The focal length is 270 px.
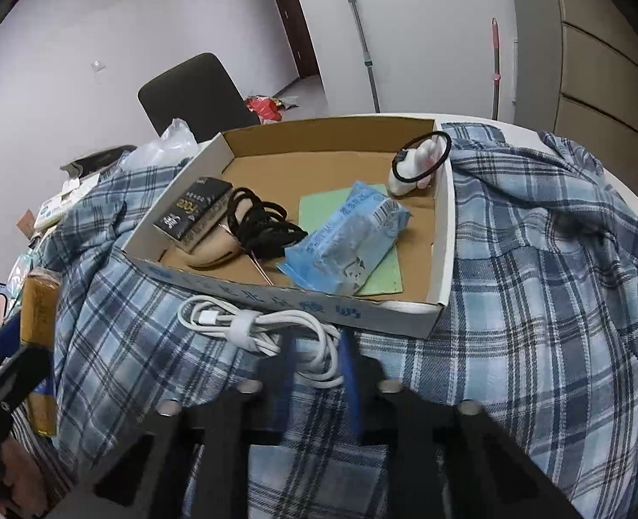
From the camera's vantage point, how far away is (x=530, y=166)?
0.518ft

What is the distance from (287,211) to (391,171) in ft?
0.30

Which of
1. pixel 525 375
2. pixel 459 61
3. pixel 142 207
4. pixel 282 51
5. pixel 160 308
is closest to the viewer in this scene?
pixel 525 375

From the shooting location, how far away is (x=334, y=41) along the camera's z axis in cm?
90.2

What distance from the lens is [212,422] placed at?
0.193 ft

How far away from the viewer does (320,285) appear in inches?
5.35

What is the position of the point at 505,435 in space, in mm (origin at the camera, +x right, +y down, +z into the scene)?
(53, 49, 48)

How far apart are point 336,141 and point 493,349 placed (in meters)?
0.23

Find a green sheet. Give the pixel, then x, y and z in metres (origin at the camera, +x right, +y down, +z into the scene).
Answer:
[315,209], at (-0.002, -0.039, 0.201)

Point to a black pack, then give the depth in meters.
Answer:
(195, 209), 0.187 meters

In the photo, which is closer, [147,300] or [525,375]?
[525,375]

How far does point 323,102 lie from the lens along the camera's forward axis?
2451mm

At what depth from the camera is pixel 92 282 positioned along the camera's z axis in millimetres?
225

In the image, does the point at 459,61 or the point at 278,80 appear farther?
the point at 278,80

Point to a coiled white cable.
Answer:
(246, 325)

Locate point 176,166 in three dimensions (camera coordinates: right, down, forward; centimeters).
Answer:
(-17.8, -11.8, 28.5)

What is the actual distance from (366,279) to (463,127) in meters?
0.25

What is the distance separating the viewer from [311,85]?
9.883ft

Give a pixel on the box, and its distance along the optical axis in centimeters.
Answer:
(442, 247), 12.5 centimeters

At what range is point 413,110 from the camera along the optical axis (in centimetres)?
107.7

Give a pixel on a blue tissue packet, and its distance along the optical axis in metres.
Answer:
(350, 243), 0.139 metres

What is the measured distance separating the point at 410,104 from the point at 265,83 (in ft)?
7.77

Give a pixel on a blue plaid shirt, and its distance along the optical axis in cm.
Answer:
(531, 282), 12.2 cm
